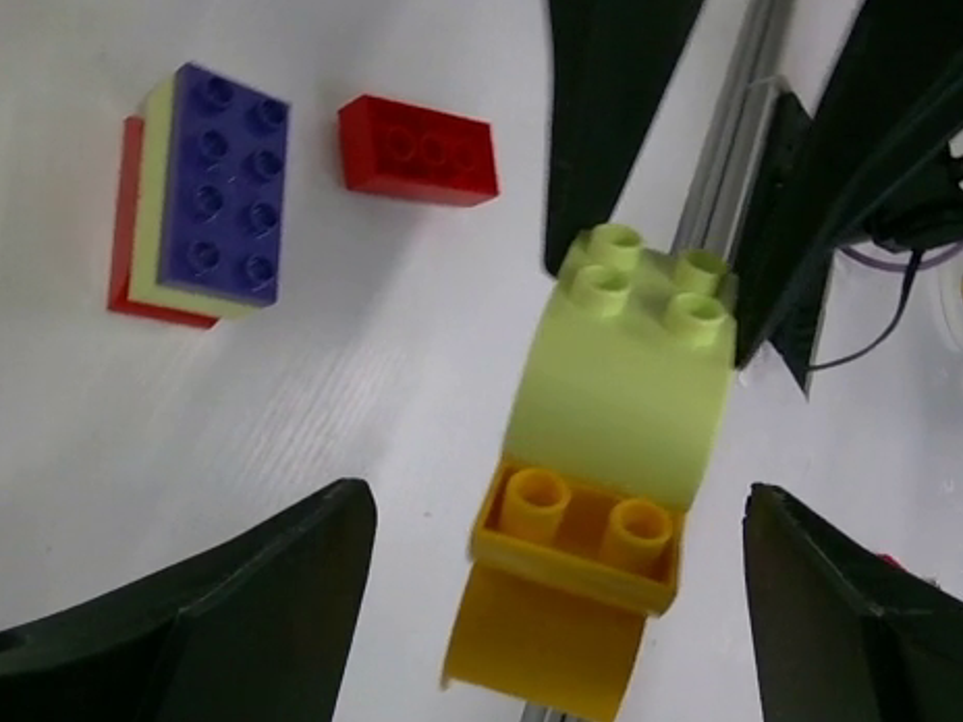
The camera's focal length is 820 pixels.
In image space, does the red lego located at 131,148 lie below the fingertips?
No.
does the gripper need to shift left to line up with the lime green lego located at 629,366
No.
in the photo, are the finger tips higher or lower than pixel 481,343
Lower.
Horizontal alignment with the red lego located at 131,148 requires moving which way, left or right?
Left.
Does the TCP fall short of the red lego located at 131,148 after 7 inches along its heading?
No.
